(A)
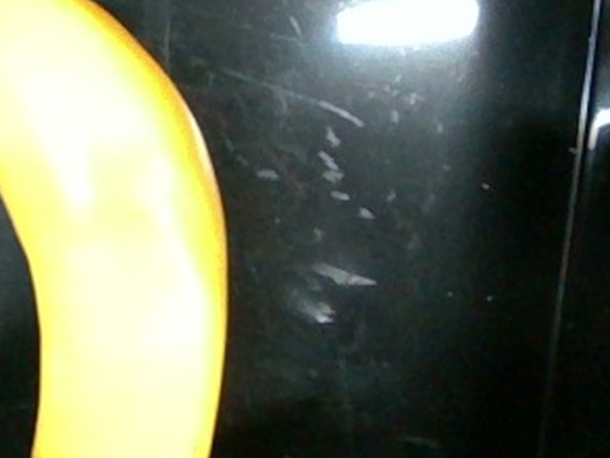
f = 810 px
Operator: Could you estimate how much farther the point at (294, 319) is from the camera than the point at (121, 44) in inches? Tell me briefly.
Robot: 1.7 inches.
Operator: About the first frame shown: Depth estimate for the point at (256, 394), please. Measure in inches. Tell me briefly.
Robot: It's 7.1 inches away.
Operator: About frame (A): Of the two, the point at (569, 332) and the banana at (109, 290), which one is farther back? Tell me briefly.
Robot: It's the point at (569, 332).
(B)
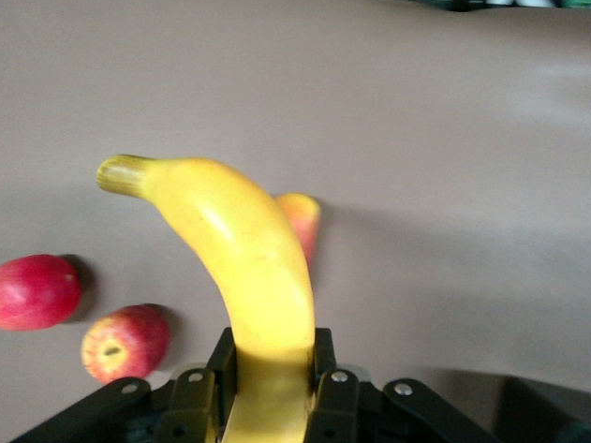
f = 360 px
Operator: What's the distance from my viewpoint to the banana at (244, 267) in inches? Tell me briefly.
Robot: 5.0 inches from the camera.
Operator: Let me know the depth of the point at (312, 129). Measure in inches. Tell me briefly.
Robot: The depth is 14.6 inches.
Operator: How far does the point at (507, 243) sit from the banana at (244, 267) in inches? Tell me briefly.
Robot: Roughly 12.7 inches.
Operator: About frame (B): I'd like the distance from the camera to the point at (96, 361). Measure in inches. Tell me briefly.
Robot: The depth is 12.7 inches.
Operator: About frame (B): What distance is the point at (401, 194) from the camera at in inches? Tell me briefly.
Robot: I'd say 14.3 inches.
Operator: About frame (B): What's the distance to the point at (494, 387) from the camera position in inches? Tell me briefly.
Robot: The point at (494, 387) sits about 14.0 inches away.
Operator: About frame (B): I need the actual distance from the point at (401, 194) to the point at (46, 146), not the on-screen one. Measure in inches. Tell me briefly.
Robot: Around 15.0 inches, point to point.
